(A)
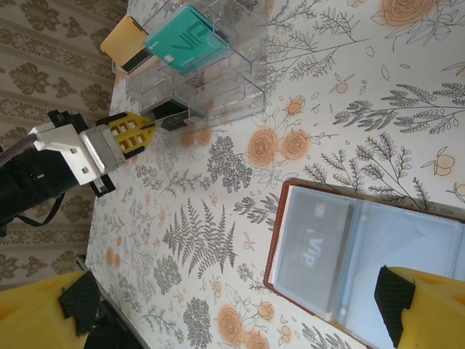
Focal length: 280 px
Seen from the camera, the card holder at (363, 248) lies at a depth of 203 mm.
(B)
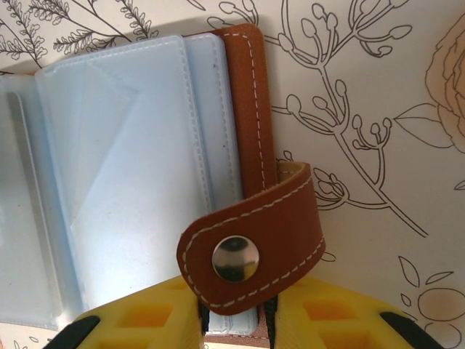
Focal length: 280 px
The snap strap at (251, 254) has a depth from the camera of 60 mm.
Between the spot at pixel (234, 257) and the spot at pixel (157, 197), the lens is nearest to the spot at pixel (234, 257).
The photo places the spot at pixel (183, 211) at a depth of 89 mm.
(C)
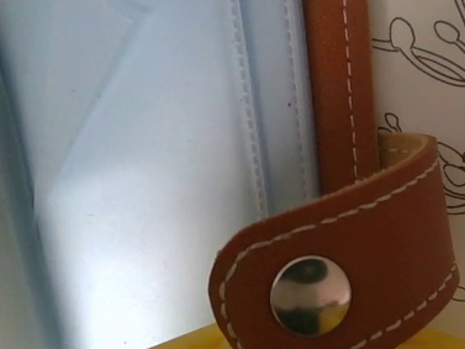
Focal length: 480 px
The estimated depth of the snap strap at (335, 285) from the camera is 60 mm.
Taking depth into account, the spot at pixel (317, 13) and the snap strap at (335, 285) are 45 mm apart.
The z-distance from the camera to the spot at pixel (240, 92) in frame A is 334 mm.
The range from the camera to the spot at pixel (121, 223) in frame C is 98 mm.
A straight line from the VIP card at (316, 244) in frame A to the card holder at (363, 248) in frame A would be 38 mm long.
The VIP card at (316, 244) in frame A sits 231 mm from the camera.
